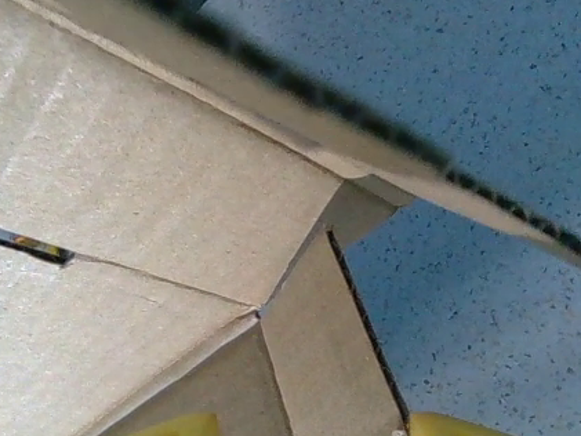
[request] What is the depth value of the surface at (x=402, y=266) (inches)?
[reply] 12.9 in
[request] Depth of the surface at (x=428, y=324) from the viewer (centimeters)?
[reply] 31.0 cm
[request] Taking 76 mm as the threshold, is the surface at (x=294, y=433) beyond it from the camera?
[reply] Yep
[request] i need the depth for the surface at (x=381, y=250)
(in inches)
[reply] 13.3 in
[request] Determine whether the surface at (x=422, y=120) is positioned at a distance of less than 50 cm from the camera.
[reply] Yep
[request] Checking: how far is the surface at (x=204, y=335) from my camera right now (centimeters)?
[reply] 16.0 cm
